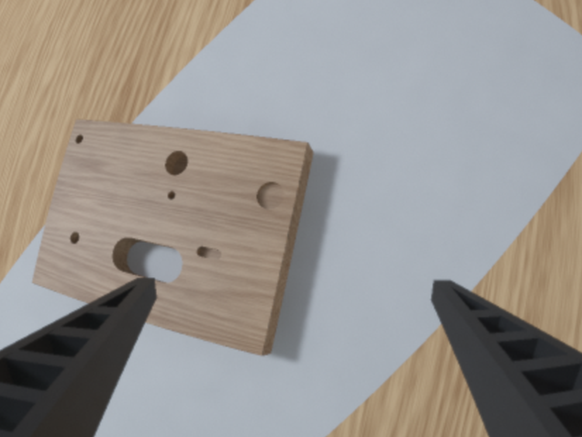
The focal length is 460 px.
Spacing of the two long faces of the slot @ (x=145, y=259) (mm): 19 millimeters
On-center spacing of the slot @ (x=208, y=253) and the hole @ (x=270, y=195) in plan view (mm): 41 millimeters
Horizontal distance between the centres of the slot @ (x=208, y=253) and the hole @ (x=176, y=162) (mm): 53 millimeters
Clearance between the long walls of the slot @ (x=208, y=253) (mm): 5 millimeters
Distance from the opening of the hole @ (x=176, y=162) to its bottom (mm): 10 millimeters
